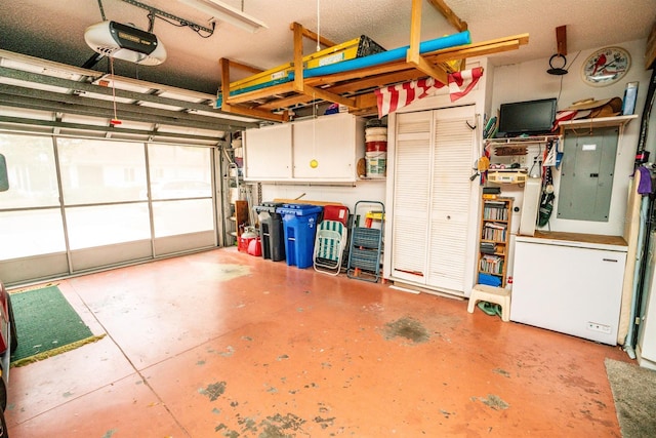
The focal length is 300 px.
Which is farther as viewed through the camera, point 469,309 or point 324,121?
point 324,121

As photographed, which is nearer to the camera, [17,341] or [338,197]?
[17,341]

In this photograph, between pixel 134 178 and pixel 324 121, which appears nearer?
pixel 324 121

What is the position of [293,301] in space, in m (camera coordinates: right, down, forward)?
(-0.43, 1.03, 3.79)

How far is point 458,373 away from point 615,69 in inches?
136

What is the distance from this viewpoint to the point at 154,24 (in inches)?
106

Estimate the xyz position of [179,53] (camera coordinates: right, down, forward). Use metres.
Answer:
(-1.67, -1.86, 3.41)

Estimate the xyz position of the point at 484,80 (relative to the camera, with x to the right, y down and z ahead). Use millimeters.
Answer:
(1720, -1523, 3326)

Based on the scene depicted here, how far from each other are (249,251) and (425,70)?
4.73m

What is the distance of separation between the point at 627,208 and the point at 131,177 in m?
6.97

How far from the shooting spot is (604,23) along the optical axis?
105 inches

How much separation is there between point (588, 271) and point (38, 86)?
6007 mm

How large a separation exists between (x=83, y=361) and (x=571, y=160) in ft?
17.1

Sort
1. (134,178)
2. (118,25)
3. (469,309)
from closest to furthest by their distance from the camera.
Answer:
(118,25), (469,309), (134,178)

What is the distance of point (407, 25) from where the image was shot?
280 centimetres

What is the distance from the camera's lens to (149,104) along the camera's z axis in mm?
4086

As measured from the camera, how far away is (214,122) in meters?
5.18

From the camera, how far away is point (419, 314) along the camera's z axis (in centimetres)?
340

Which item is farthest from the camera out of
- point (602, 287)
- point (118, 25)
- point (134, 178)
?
point (134, 178)

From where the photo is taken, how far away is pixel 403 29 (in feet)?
9.45

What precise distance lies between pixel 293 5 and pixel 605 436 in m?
3.65

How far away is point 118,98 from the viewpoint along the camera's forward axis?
12.6ft

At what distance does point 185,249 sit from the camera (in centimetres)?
626
